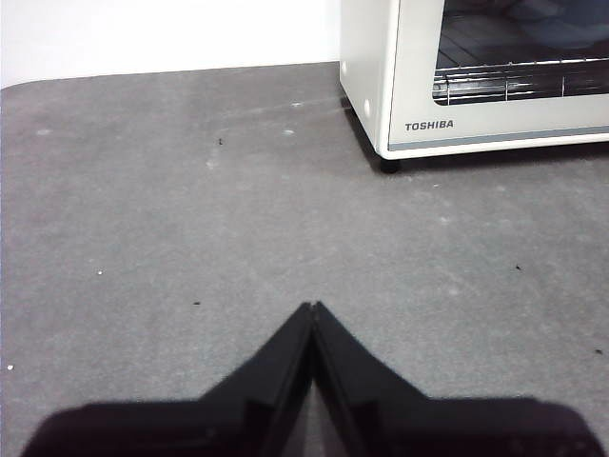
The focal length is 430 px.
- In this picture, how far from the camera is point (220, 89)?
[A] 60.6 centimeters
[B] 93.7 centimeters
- [A] 60.6 centimeters
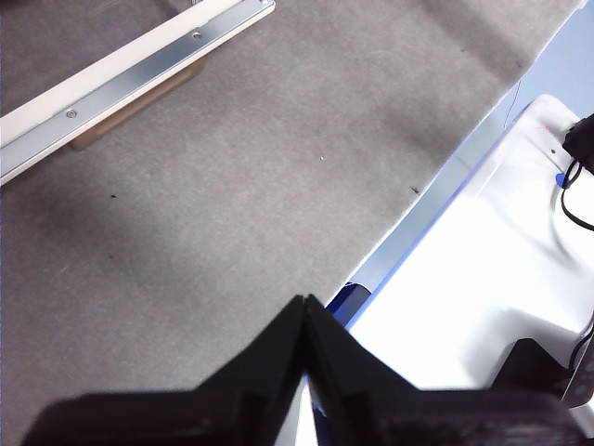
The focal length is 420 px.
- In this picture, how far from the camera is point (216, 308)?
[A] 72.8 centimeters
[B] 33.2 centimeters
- [B] 33.2 centimeters
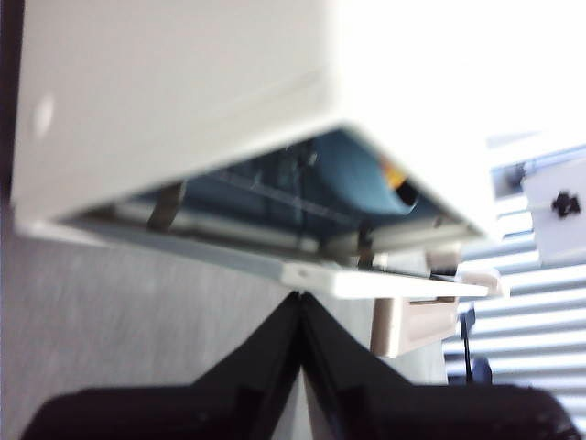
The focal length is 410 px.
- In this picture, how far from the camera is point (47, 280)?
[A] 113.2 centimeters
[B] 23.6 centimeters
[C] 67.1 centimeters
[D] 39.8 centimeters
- [B] 23.6 centimeters
